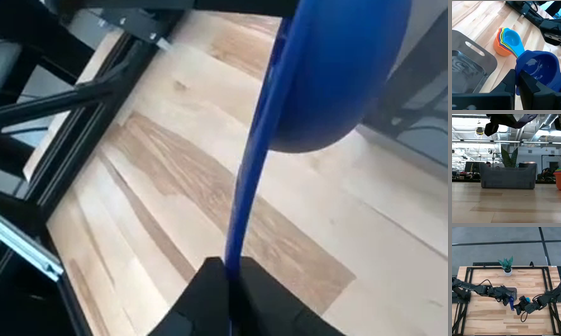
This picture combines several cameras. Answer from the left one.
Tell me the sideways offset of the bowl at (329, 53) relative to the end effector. Right 0.7 in
